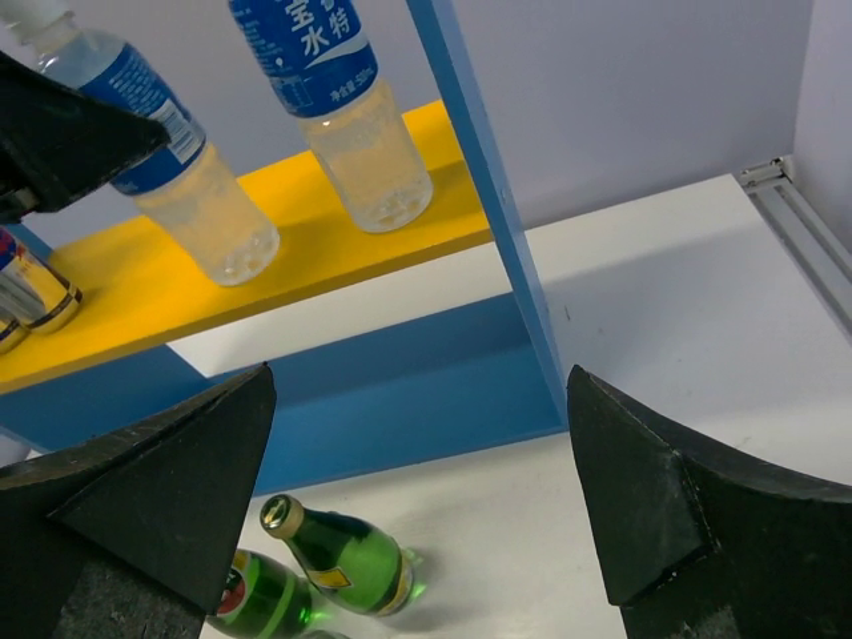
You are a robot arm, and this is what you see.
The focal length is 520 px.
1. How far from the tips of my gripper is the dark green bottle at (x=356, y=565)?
31.6 cm
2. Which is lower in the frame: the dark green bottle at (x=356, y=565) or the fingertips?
the dark green bottle at (x=356, y=565)
